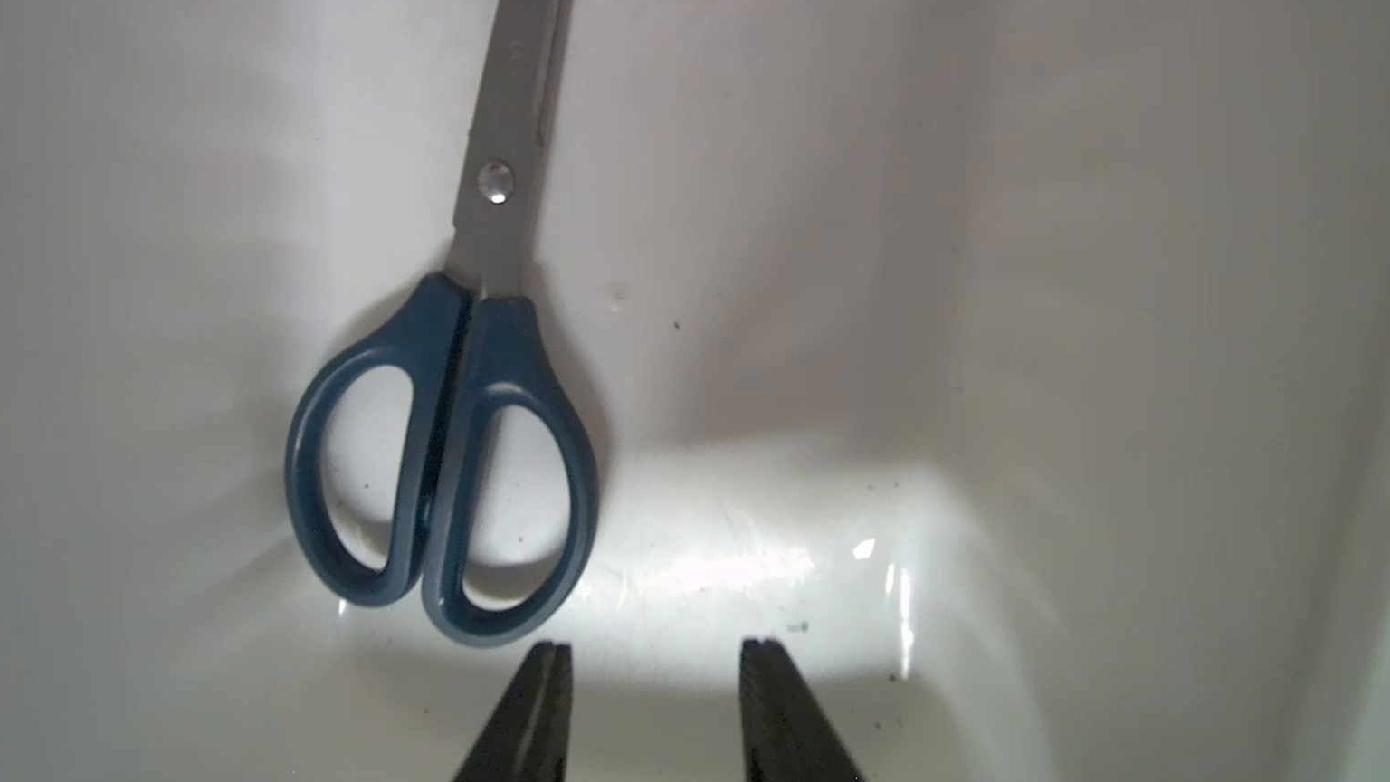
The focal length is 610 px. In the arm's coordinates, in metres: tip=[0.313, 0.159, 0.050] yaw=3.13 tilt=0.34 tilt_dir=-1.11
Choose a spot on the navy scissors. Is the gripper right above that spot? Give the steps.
Navy scissors: pixel (462, 342)
Going straight down, the gripper lands at: (676, 547)
Error right in the picture ≈ -0.042 m
Error up in the picture ≈ 0.042 m
Picture right, in the arm's axes = (cos(yaw), sin(yaw)) = (cos(3.13), sin(3.13)) = (-1.000, 0.012)
Picture up, in the arm's axes = (-sin(yaw), cos(yaw)) = (-0.012, -1.000)
Move = error right × picture right + error up × picture up = -0.042 × (-1.000, 0.012) + 0.042 × (-0.012, -1.000) = (0.041, -0.043) m
New position = tip + move = (0.313, 0.159) + (0.041, -0.043) = (0.354, 0.116) m
Length of the move = √(0.041² + (-0.043)²) = 0.059 m
Lined up (within 0.02 m)? 0.059 ≥ 0.02, so no
